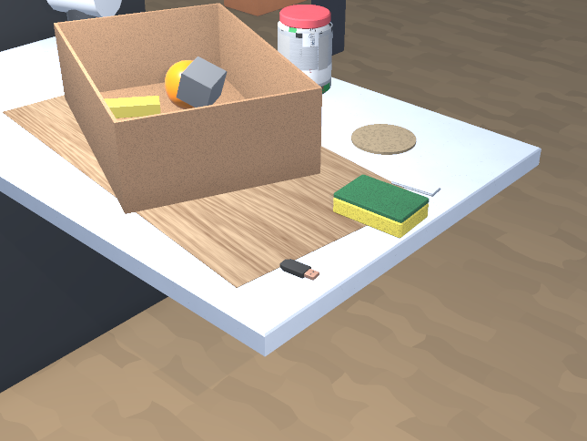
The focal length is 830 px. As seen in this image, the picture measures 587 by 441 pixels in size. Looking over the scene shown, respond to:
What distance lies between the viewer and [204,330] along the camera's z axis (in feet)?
6.332

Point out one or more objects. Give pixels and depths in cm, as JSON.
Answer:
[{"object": "sponge", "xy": [380, 205], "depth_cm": 96.5}, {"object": "cube", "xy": [201, 83], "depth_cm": 105.6}, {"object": "plug", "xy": [298, 269], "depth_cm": 88.9}, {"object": "jar", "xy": [308, 41], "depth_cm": 125.0}]

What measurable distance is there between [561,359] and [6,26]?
52.68 inches

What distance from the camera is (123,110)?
122.0 cm

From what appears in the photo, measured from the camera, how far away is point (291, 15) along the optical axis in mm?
1254

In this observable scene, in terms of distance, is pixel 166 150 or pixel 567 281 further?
pixel 567 281

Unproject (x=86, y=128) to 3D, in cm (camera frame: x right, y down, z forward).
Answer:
(-28.7, -12.8, 115.0)

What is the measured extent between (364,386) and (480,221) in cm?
77.4

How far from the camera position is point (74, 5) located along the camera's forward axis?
4.482 ft

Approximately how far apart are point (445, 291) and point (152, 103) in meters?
1.080

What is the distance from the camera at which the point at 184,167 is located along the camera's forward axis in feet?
3.282

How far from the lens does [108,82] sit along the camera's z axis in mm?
1306

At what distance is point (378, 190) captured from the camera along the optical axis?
0.994m

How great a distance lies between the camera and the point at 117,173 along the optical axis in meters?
0.985

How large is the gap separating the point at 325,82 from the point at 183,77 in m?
0.307

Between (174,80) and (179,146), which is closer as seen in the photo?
(179,146)

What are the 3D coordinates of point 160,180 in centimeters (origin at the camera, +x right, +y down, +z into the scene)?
(-15.9, -4.8, 99.6)
